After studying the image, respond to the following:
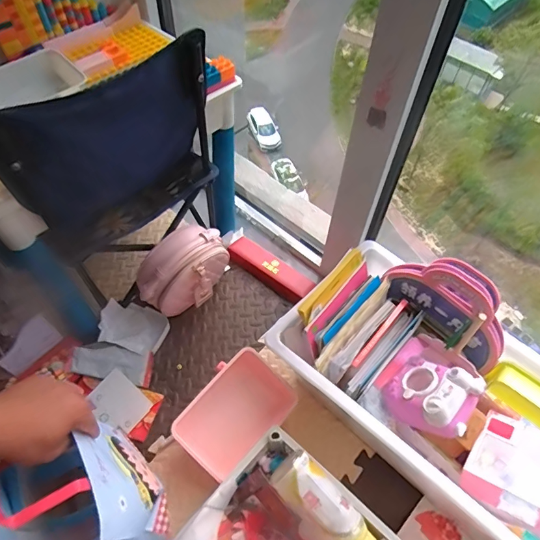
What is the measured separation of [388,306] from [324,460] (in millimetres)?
296

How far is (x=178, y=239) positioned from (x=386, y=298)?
398 mm

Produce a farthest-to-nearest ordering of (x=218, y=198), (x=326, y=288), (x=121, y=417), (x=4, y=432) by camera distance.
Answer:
(x=218, y=198) > (x=121, y=417) > (x=326, y=288) > (x=4, y=432)

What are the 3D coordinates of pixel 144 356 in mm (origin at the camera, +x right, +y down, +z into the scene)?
(-241, 166, 800)

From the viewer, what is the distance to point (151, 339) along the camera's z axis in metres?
0.842

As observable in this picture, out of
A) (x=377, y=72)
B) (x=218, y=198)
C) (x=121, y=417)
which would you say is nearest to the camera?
(x=377, y=72)

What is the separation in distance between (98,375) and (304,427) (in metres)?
0.403

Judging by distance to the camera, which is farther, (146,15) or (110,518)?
(146,15)

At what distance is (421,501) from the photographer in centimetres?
70.2

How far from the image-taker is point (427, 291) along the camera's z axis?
2.399 ft

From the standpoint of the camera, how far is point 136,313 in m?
0.871

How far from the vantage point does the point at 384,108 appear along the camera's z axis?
0.585m

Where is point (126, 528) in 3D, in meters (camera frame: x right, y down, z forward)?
(-0.170, 0.307, 0.497)

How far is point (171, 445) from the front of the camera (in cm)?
74.1

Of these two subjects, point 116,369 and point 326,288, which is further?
point 116,369

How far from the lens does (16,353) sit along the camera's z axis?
762mm

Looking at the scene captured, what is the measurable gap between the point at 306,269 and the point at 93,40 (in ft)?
2.015

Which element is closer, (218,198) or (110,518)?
(110,518)

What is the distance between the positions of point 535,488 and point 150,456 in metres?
0.616

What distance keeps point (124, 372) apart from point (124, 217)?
29.8 centimetres

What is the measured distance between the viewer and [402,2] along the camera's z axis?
47.7 cm

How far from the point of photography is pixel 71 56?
2.332 feet

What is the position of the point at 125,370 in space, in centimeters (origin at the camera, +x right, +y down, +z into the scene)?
(-27.6, 19.2, 80.1)
